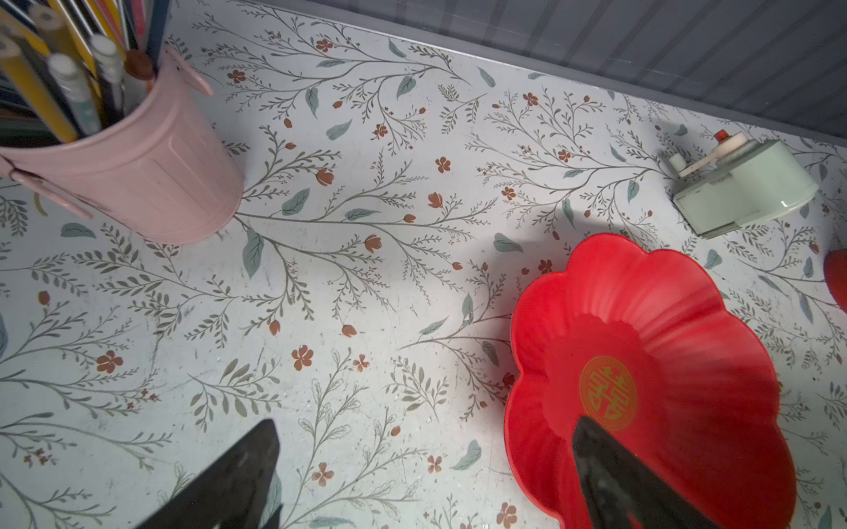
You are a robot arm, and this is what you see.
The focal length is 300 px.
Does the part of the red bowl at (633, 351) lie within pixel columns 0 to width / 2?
No
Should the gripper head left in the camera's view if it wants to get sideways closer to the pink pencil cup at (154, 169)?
Yes
